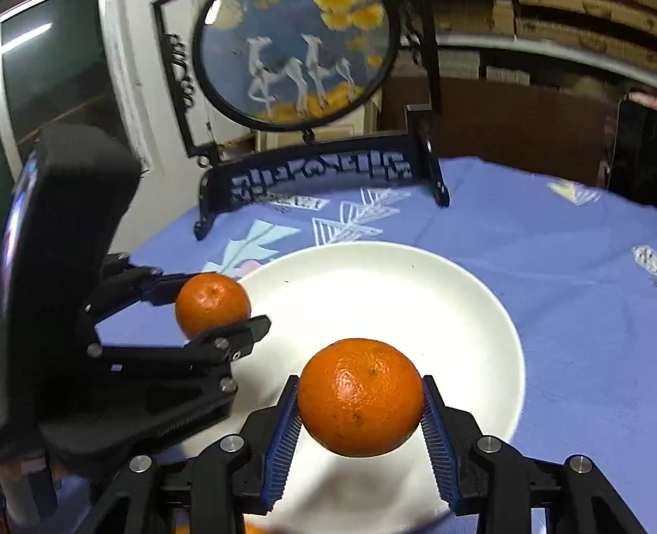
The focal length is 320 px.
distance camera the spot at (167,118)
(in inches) 46 in, roughly.
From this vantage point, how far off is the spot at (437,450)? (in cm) Roughly 8 cm from the viewpoint.
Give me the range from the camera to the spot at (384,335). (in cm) 25 cm.
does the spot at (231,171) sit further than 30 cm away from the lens yes
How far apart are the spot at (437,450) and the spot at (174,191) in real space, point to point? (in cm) Best guess: 150 cm.
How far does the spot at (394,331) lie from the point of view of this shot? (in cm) That's 25 cm.
